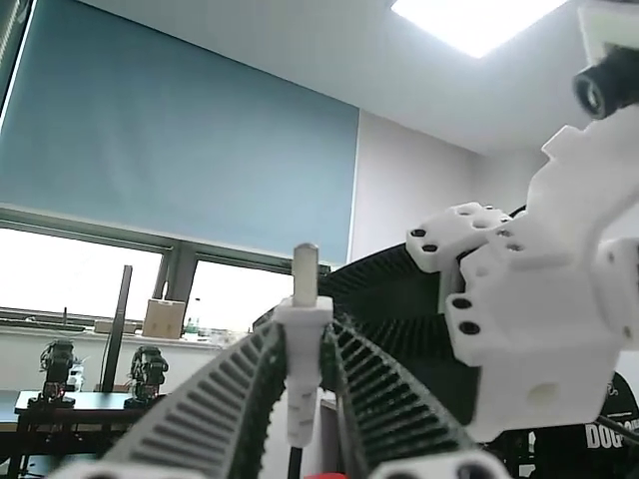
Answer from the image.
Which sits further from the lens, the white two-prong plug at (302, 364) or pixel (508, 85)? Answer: Pixel (508, 85) sits farther back.
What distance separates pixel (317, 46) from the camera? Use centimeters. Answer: Close to 213.6 cm.
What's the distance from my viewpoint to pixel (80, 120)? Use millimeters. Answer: That's 1829 mm.
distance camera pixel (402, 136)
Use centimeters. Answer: About 269.2 cm from the camera.
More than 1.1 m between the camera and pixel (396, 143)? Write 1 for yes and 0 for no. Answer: 1
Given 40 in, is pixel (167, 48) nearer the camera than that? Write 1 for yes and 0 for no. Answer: 0
